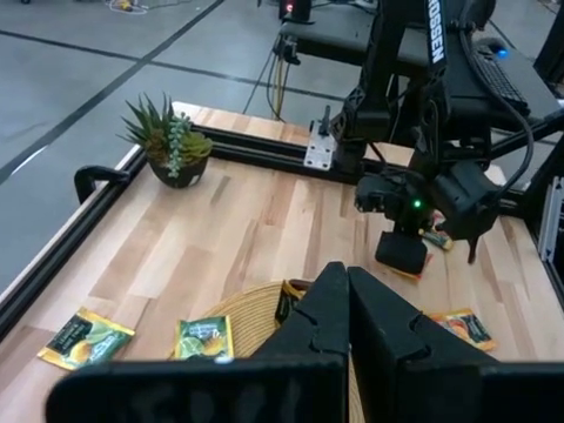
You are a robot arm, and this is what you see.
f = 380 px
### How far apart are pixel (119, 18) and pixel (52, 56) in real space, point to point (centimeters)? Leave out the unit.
97.0

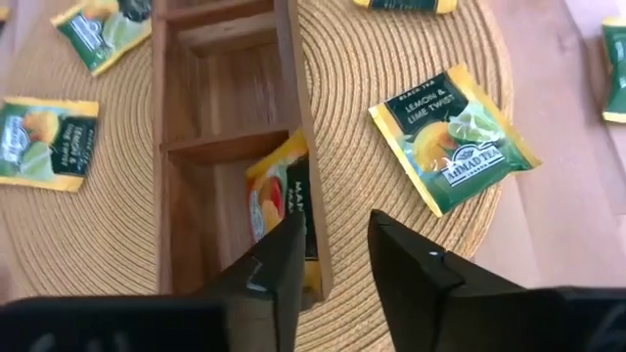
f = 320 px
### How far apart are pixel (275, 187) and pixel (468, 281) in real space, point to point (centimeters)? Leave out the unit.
10.5

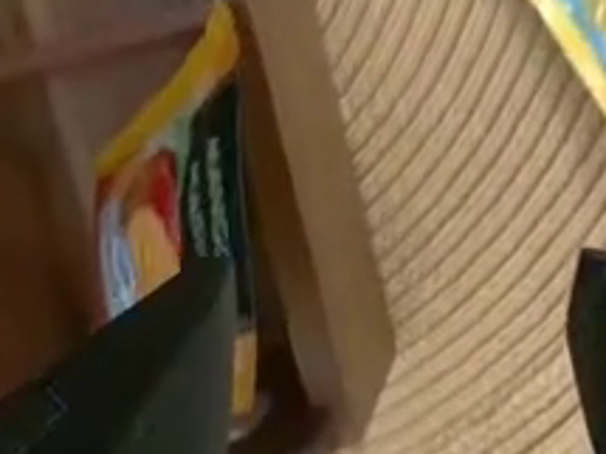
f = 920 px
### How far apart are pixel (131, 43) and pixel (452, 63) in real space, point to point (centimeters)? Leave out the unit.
7.1

